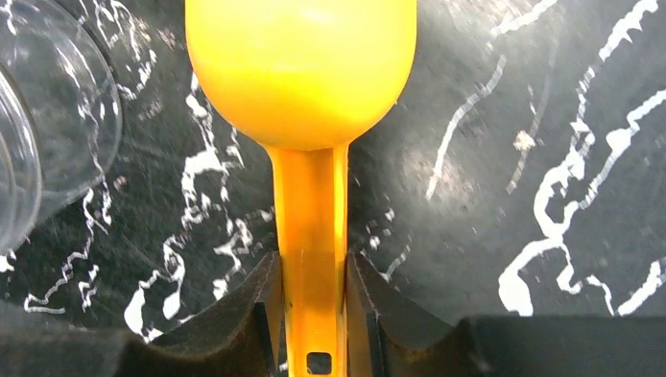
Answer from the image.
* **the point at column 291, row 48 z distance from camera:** 8.8 cm
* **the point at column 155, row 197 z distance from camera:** 16.4 cm
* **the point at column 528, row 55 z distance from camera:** 13.8 cm
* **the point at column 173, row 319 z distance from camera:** 18.7 cm
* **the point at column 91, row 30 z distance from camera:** 14.1 cm
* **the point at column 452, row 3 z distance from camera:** 13.4 cm
